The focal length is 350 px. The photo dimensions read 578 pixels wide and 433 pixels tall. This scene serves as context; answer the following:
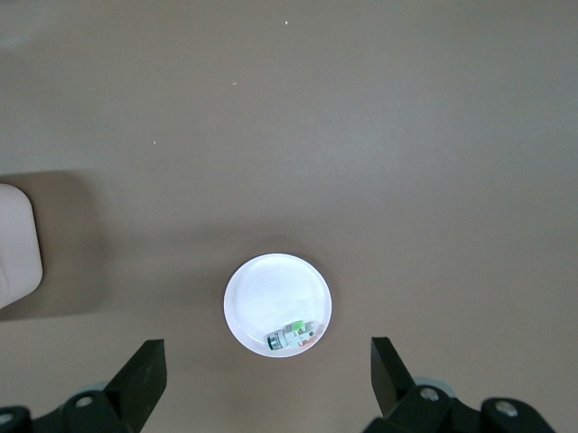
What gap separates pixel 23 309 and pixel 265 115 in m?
0.56

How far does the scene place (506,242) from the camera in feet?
1.93

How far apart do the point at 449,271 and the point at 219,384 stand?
455 mm

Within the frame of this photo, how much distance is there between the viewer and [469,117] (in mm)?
567

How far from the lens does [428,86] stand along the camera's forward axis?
0.56 meters

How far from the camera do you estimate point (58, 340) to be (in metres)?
0.63

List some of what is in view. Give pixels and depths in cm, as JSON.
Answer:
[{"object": "white plate", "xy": [277, 308], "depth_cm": 60.4}]

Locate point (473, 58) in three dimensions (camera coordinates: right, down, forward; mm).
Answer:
(293, -257, 556)

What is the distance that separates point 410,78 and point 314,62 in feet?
0.52

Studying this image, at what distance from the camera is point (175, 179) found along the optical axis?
0.59m

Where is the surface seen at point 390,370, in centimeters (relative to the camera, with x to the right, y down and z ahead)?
(3.4, 5.3, 12.0)

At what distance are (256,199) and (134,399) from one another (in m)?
0.48

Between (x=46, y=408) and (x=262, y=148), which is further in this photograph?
(x=46, y=408)

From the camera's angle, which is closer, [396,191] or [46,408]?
[396,191]

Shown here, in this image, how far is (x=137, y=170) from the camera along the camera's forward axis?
0.59 meters

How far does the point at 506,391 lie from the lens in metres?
0.62

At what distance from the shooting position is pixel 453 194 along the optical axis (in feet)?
1.91
